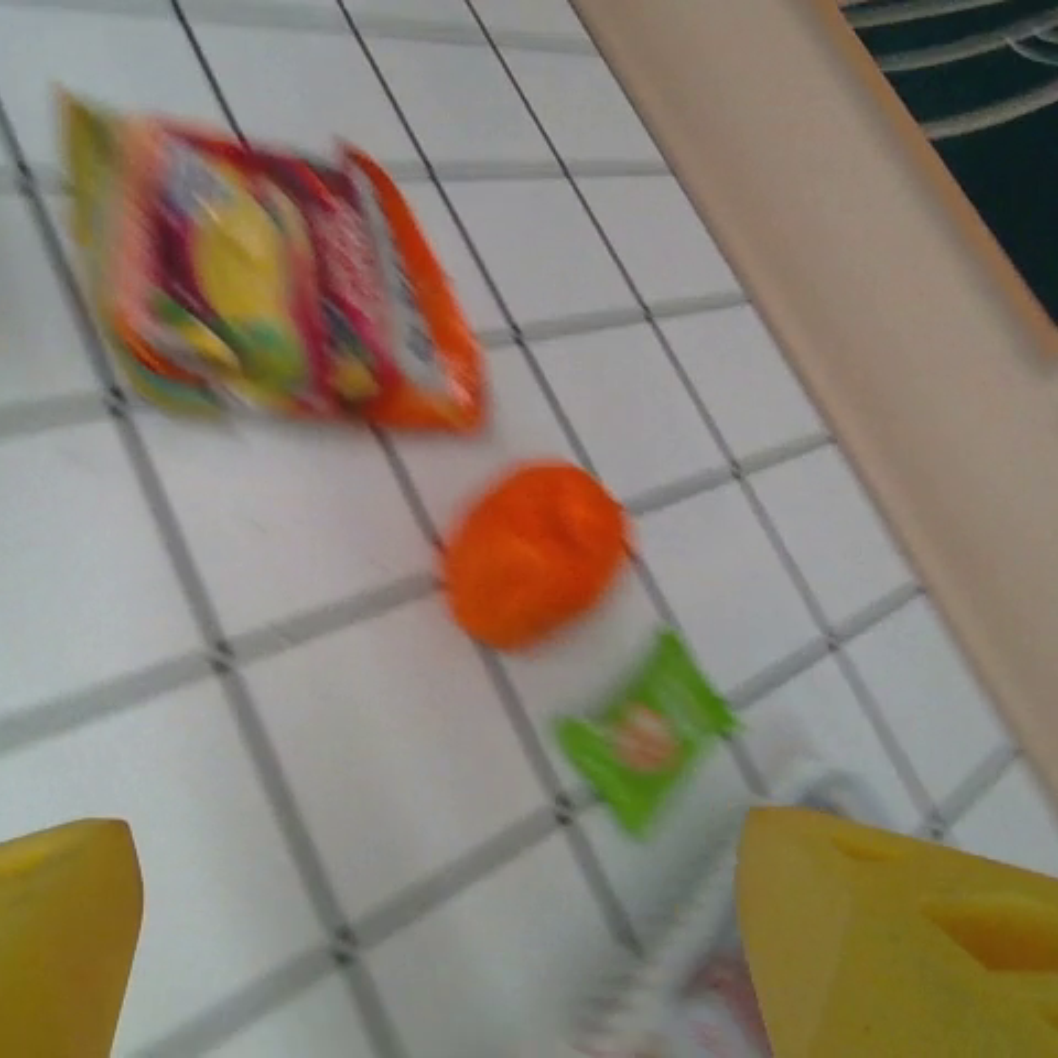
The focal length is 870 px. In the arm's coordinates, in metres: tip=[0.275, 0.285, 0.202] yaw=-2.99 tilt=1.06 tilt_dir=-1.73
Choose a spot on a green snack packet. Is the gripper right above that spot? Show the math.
Green snack packet: at (638, 750)
Spot straight below the gripper: (111, 966)
Gap right in the image ≈ 0.184 m
Gap up in the image ≈ 0.078 m
Image right, in the arm's axes = (cos(yaw), sin(yaw)) = (cos(-2.99), sin(-2.99)) = (-0.989, -0.151)
Image up, in the arm's axes = (-sin(yaw), cos(yaw)) = (0.151, -0.989)
Move = gap right * image right + gap up * image up = 0.184 * (-0.989, -0.151) + 0.078 * (0.151, -0.989) = (-0.170, -0.105) m
Goal = tip + move = (0.275, 0.285) + (-0.170, -0.105) = (0.105, 0.180) m
Distance to move = sqrt((-0.170)^2 + (-0.105)^2) = 0.200 m
Lined up (within 0.02 m)? 0.200 >= 0.02, so no
